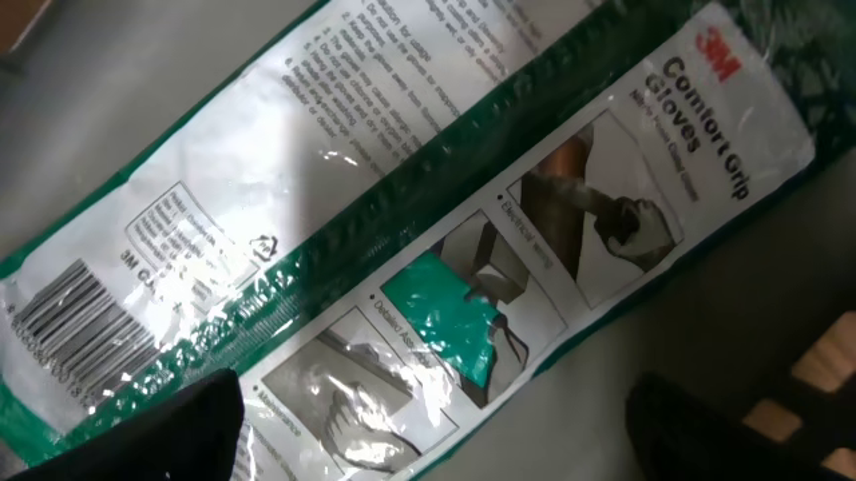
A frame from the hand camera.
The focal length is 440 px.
Find the distance between the white barcode label at column 84, row 338 and the camera. Measure in cm. Just the number.
=> 13.2
Can the hand, opened 9 centimeters, get around the white barcode label at column 84, row 338?
=> Yes
Tell me how far into the scene the packet at column 316, row 266 sits, measured from the camera. Measure in cm. Just the number.
=> 13.1
